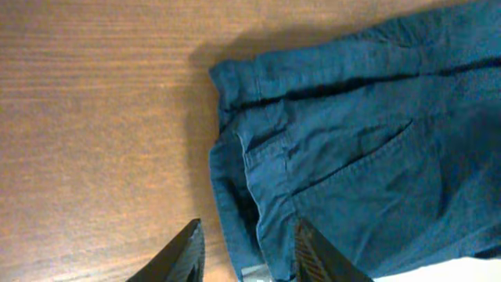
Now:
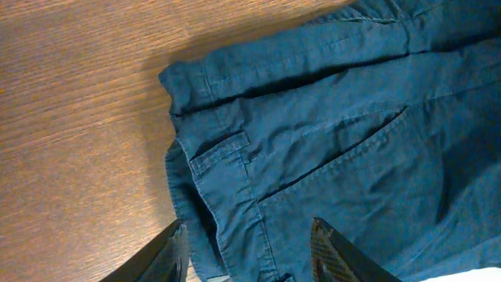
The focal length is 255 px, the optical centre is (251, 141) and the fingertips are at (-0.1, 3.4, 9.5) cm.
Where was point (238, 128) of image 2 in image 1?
[282, 127]
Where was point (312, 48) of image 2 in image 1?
[348, 62]
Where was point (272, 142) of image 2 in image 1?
[308, 141]
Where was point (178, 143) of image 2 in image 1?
[234, 138]
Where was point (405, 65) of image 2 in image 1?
[415, 84]
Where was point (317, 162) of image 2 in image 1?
[343, 162]
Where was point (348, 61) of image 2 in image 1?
[373, 75]
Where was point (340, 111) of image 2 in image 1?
[366, 119]
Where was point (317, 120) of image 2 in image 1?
[348, 125]
